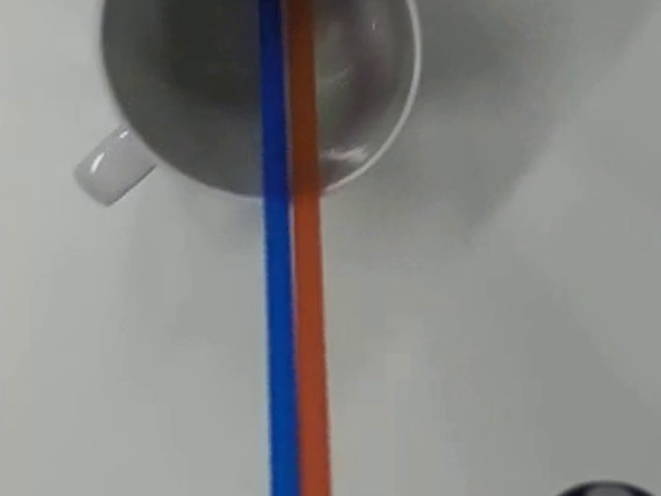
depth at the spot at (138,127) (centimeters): 34
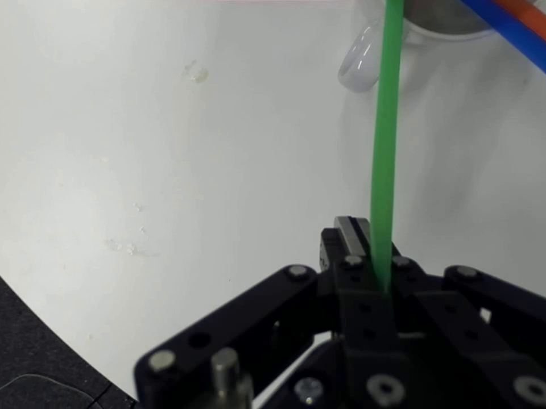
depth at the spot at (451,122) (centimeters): 28
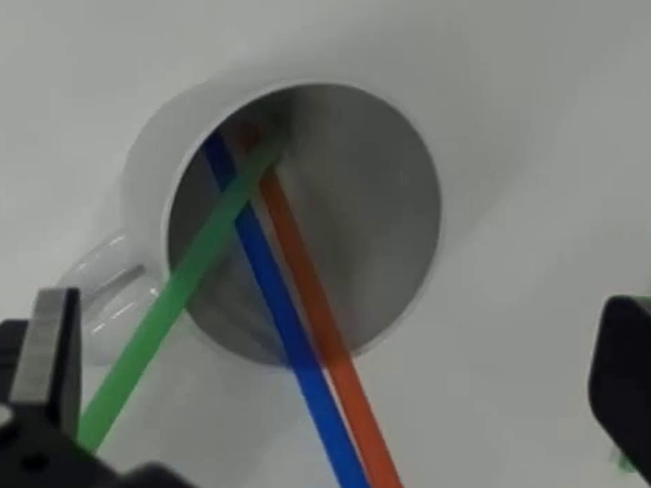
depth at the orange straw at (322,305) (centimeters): 31
